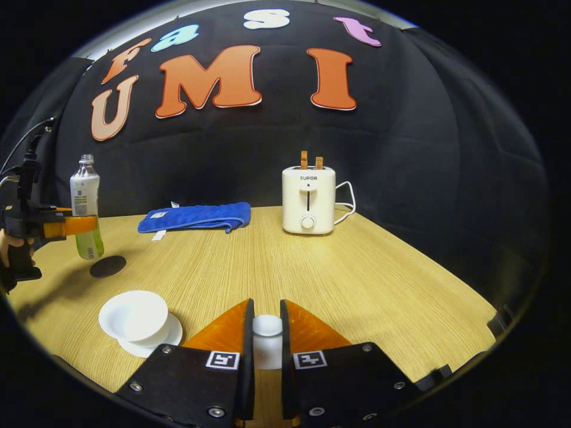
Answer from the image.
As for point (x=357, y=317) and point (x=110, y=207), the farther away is point (x=110, y=207).
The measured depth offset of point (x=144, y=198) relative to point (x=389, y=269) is 30.2 cm.
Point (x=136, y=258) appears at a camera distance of 31.8 cm.
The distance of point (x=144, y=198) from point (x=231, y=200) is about 36.3 cm.
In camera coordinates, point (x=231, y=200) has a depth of 67.1 cm.
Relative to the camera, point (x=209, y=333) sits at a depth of 8.7 cm.
